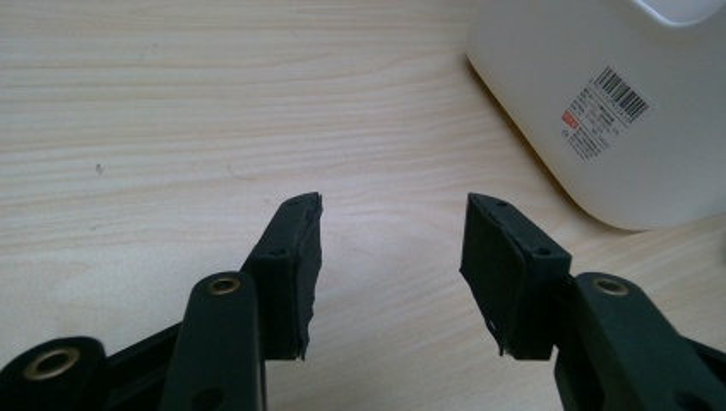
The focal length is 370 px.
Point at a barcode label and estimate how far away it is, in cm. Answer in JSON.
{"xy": [624, 96], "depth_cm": 14.8}
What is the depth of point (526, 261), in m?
0.074
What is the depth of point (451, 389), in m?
0.131
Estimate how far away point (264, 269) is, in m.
0.073
